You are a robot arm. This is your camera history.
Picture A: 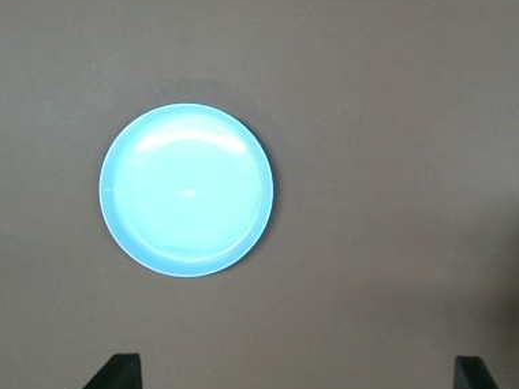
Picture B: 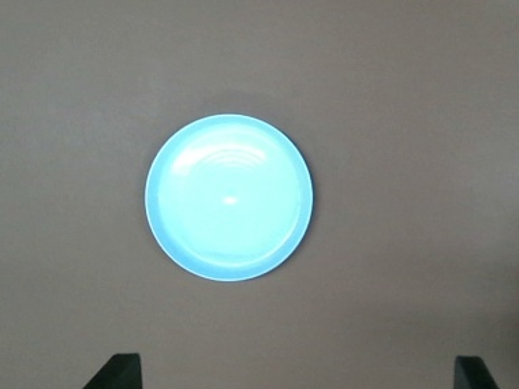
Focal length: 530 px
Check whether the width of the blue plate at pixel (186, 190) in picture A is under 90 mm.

no

